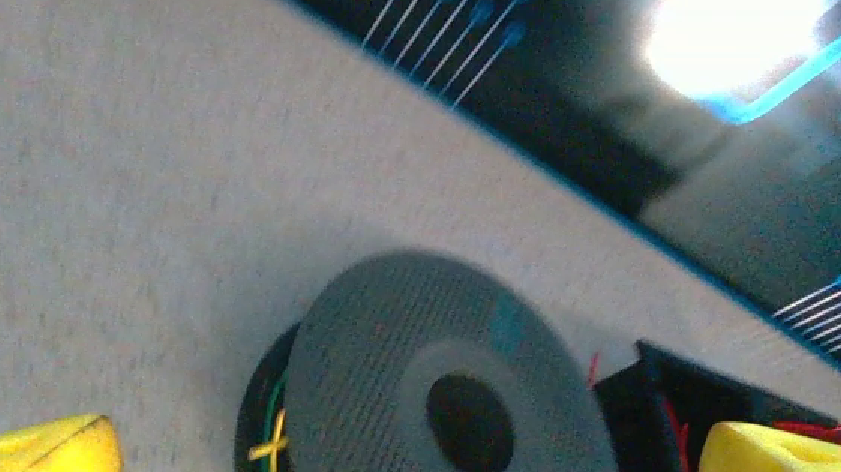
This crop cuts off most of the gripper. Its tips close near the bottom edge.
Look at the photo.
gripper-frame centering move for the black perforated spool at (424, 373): Right by 0.8cm; down by 12.1cm.
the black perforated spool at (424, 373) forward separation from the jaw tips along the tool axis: 16.2cm.
